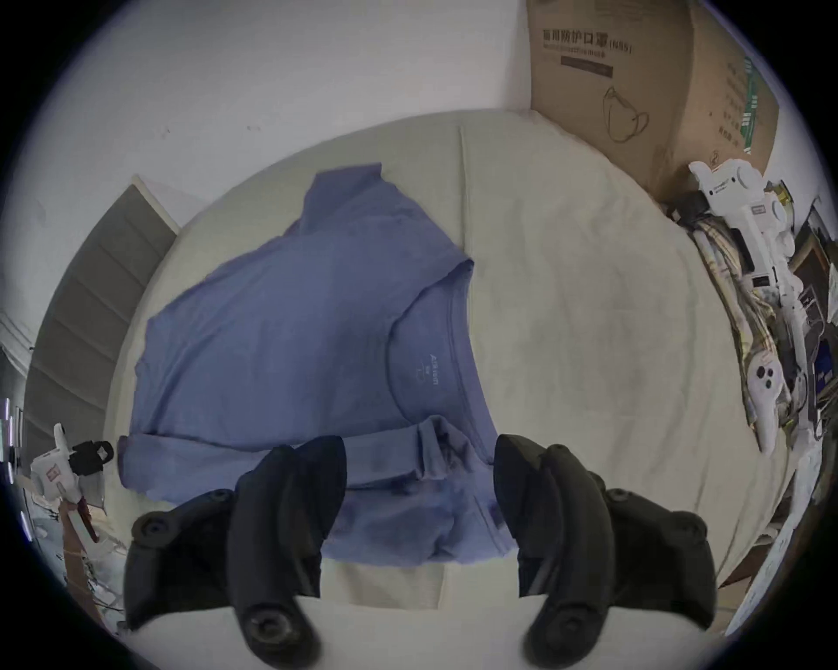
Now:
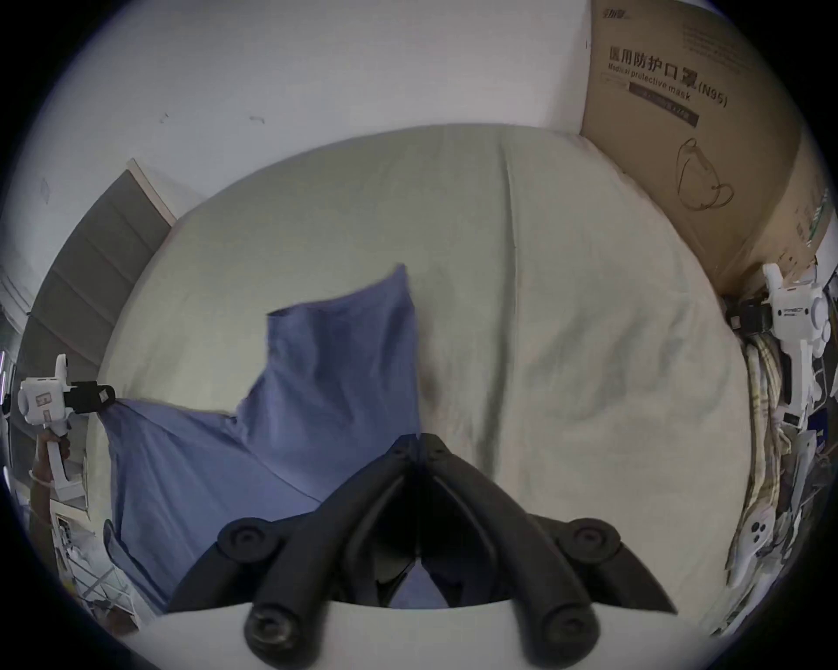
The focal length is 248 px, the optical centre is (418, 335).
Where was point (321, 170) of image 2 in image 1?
[316, 162]
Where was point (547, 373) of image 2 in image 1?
[496, 239]
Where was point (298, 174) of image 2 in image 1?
[295, 168]
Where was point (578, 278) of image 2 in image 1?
[515, 191]
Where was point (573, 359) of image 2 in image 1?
[515, 231]
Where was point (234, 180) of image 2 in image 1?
[234, 186]
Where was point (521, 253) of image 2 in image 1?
[472, 183]
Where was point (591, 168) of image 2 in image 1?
[534, 130]
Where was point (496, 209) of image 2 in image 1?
[453, 163]
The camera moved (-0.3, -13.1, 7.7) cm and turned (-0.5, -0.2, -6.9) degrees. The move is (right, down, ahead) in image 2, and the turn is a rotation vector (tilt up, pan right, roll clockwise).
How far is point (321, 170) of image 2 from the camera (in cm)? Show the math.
Same point in image 1: (316, 162)
Lens distortion: too large to triangulate
Depth by eye ≈ 42.9 cm
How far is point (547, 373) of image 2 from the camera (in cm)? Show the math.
Same point in image 1: (496, 239)
Lens distortion: too large to triangulate
Depth by eye ≈ 18.3 cm
